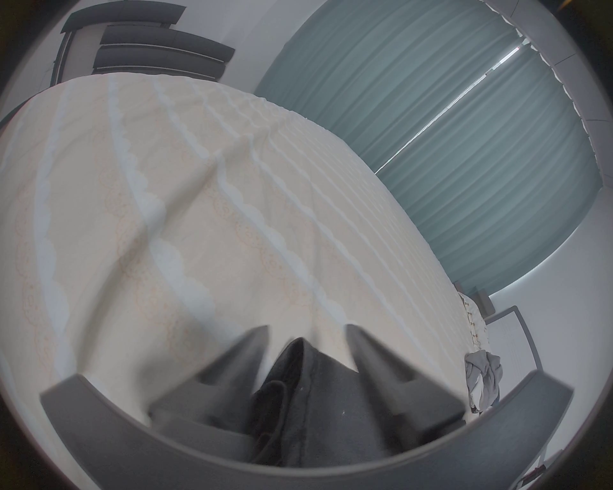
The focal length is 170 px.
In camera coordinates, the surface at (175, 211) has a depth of 93 mm.
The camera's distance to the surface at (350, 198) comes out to 343 mm.
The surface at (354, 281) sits 186 mm from the camera.
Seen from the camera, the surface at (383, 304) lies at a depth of 201 mm.
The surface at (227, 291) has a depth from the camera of 96 mm.
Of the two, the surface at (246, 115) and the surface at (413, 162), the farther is the surface at (413, 162).
